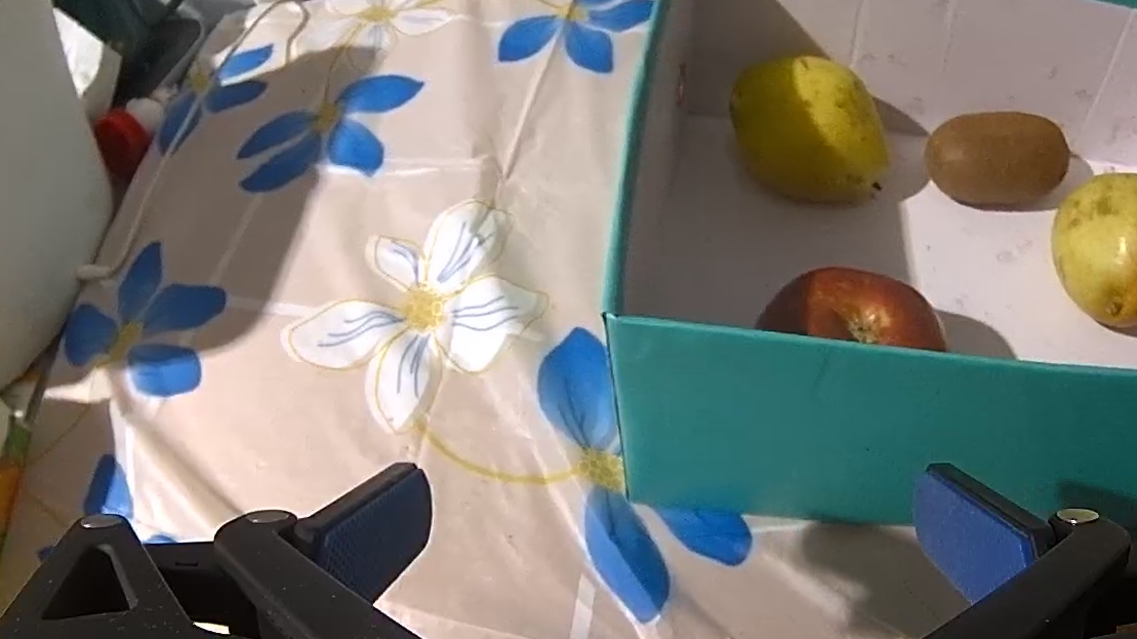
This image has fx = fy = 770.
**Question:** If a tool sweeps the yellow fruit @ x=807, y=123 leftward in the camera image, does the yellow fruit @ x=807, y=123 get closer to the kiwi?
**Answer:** no

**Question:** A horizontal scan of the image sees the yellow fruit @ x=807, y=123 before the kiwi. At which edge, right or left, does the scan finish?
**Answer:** right

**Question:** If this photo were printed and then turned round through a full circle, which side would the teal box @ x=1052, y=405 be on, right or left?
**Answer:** right

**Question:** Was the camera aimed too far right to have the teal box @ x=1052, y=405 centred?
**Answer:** no

